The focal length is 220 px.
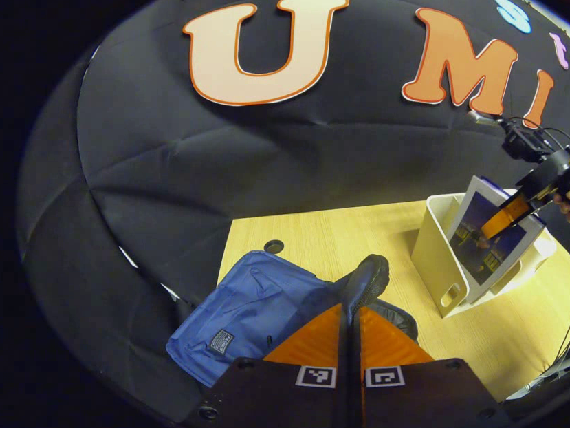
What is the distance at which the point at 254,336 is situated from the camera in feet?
0.983

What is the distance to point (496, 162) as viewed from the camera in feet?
1.568

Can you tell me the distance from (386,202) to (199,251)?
63.8cm

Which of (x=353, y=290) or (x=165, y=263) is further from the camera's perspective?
(x=165, y=263)

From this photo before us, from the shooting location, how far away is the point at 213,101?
1.326ft

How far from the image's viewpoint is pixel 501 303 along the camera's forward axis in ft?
0.948

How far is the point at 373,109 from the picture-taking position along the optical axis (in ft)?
1.334

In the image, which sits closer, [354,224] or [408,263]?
[408,263]

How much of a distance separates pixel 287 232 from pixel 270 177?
0.184 meters

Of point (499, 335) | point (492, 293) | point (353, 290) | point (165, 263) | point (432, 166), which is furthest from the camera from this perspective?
point (165, 263)

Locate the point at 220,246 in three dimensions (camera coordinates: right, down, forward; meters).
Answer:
(-0.219, 0.119, 0.705)

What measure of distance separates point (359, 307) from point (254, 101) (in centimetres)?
45.6

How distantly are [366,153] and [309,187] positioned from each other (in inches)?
7.40

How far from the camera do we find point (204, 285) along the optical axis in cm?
75.4

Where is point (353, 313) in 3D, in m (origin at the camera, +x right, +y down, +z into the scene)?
(0.039, 0.071, 0.120)

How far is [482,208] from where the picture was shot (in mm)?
266

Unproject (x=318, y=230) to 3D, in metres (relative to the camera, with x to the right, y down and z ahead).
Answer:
(0.095, 0.055, 0.620)

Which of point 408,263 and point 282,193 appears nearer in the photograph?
point 408,263

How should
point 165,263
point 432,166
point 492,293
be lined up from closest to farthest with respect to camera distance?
point 492,293, point 432,166, point 165,263

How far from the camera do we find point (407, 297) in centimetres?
40.4

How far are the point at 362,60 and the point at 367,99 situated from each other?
0.103 meters

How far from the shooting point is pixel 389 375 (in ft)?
0.174

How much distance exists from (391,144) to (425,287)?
0.414 m
